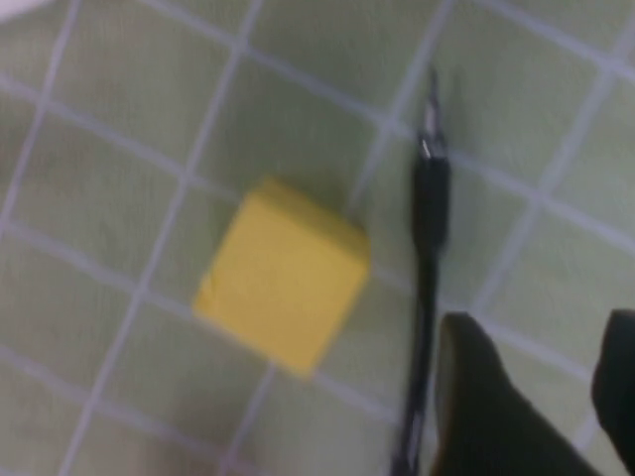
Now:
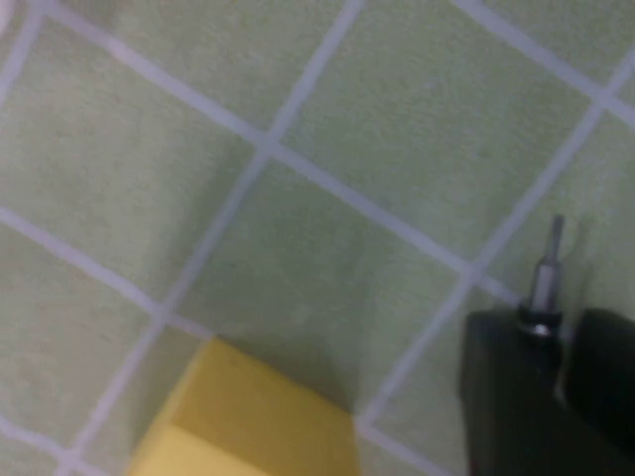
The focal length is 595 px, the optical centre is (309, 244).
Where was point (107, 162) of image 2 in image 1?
[134, 91]
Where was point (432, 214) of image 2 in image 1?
[348, 102]
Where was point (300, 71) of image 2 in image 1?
[249, 16]
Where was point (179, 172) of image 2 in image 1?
[180, 92]
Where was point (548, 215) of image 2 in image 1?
[425, 93]
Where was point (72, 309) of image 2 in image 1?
[123, 192]
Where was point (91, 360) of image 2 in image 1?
[138, 226]
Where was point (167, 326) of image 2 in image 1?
[184, 199]
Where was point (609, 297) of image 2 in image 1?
[476, 146]
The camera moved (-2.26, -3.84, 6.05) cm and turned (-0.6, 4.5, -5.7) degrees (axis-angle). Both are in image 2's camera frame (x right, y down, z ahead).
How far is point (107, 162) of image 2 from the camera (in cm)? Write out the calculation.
Match in image 1: (134, 91)
Lens distortion: small
With the camera's turn undone = (134, 91) rotated by (0.6, -4.5, 5.7) degrees = (98, 61)
Shift in y = 61 - 162 = -101 px
Pixels from centre = 61 - 244 = -183 px
Depth = (focal length · move down - pixels from centre · move ahead) / shift = (595 · (-3.84) - (-183) · 6.05) / (-101) = (-2284.8 - (-1107.15)) / (-101) = -1177.65 / (-101) = 11.7 cm
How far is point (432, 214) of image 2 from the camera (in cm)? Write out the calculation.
Match in image 1: (348, 102)
Lens distortion: small
With the camera's turn undone = (348, 102) rotated by (0.6, -4.5, 5.7) degrees = (316, 98)
Shift in x = 316 - 432 = -116 px
Pixels from centre = 316 - 309 = 7 px
Depth = (focal length · move right - pixels from centre · move ahead) / shift = (595 · (-2.26) - 7 · 6.05) / (-116) = (-1344.7 - 42.35) / (-116) = -1387.05 / (-116) = 12.0 cm
